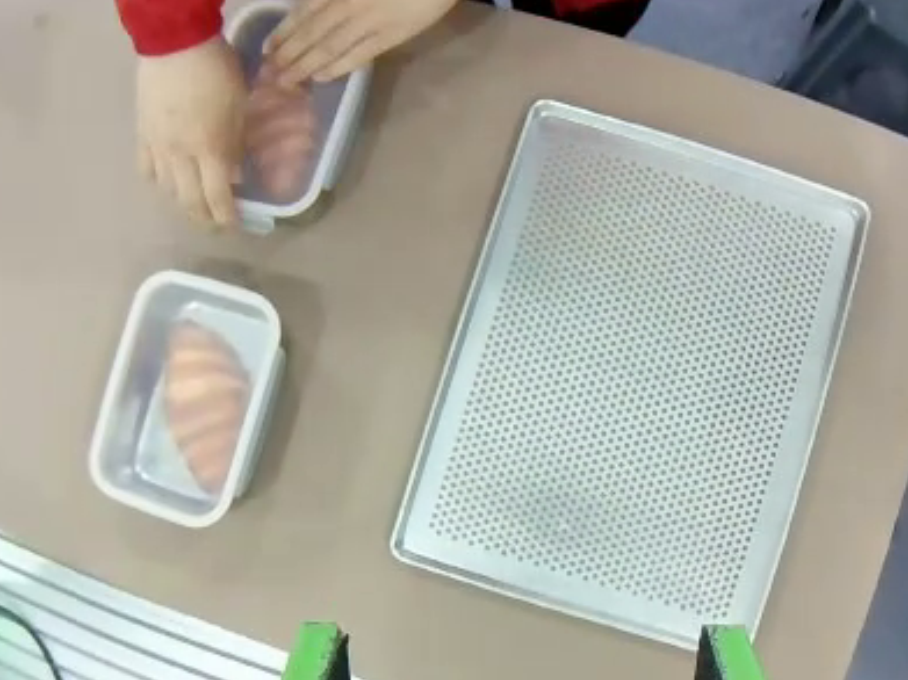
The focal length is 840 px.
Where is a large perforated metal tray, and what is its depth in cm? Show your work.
Position in the image: (639, 372)
Edges: (566, 610), (709, 147)
Size in the image = √((709 − 566)² + (610 − 147)²) = 485 px
True size ≈ 41.0 cm
Depth = focal length × true size ÷ size in the image = 840 × 41.0 ÷ 485 = 71.0 cm
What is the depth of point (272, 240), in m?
0.697
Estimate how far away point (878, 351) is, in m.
0.683
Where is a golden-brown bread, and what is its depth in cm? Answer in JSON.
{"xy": [200, 395], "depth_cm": 64.4}
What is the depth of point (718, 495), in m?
0.678
